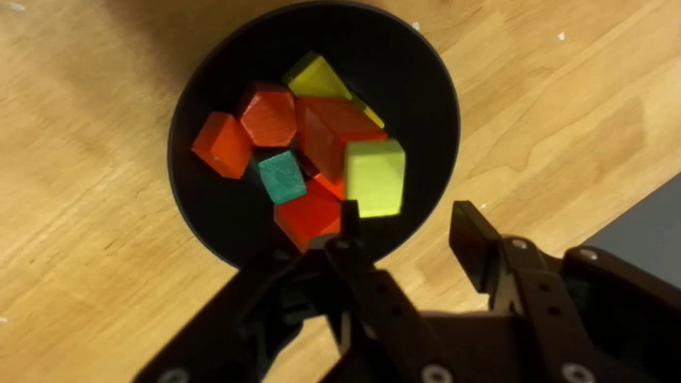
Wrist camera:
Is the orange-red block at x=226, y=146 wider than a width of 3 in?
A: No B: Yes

A

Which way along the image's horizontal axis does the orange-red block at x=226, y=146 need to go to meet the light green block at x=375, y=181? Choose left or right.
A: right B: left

A

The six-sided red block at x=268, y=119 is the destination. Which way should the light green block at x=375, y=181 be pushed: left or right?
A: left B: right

A

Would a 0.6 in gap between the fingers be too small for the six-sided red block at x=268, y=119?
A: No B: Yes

B

